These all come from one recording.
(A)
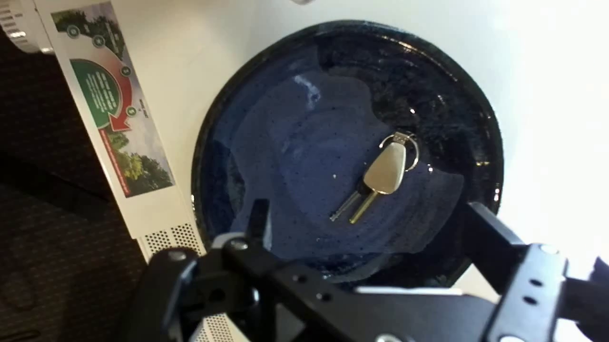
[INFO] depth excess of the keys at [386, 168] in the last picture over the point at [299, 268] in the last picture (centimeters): 14.4
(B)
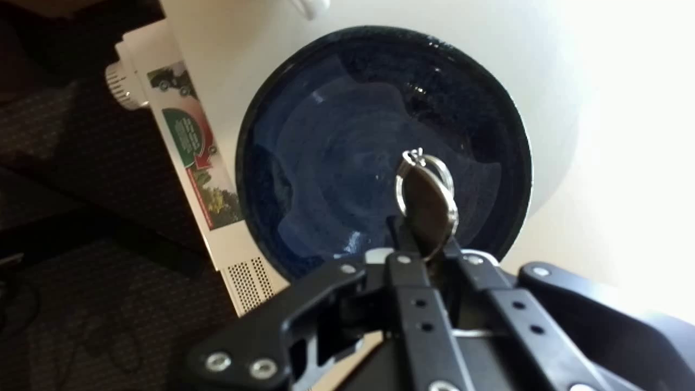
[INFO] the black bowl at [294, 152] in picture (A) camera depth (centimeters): 24.4
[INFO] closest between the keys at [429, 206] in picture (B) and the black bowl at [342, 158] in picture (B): keys
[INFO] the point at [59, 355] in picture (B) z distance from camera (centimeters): 120.2
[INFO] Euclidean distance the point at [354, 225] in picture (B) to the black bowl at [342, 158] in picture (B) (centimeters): 5.3
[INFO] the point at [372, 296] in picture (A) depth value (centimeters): 8.2
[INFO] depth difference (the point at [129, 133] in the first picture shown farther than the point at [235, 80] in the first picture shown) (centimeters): 21.0
